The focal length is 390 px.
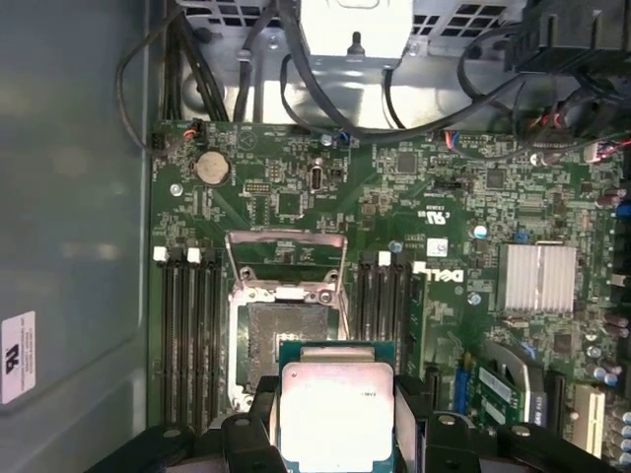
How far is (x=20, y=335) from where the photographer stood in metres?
0.143

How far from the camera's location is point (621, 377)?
0.256m

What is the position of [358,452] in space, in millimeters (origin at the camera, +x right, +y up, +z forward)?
(17, -81, 149)

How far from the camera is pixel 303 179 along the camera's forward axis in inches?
9.89

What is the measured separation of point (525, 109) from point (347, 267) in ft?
0.505

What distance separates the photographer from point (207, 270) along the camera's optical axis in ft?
0.815

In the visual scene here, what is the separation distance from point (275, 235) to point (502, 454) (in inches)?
6.66

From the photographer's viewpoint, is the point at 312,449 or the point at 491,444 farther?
the point at 312,449

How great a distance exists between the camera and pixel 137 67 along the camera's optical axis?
227 mm

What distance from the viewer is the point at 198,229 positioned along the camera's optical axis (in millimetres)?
252

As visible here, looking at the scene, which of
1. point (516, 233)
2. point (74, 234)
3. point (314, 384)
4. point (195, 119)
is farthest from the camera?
point (516, 233)

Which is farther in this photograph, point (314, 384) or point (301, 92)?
point (301, 92)

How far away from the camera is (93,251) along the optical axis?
189 mm

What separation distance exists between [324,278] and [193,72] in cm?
16.0

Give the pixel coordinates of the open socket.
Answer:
(283, 338)

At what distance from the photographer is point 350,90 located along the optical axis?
0.861 ft

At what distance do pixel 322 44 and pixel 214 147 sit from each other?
4.30 inches

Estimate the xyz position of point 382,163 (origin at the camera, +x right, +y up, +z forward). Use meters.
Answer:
(0.044, 0.051, 0.251)
